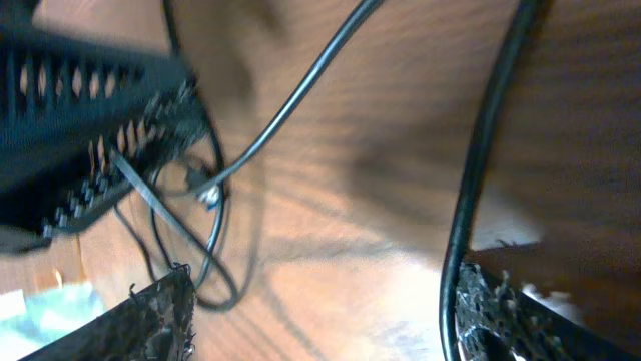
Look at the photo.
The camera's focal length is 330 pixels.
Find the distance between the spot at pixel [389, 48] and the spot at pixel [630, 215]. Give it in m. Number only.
0.075
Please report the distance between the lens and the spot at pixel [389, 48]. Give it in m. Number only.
0.105
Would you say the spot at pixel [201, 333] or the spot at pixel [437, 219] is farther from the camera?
spot at pixel [201, 333]
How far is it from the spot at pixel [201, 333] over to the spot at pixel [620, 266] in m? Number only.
0.263
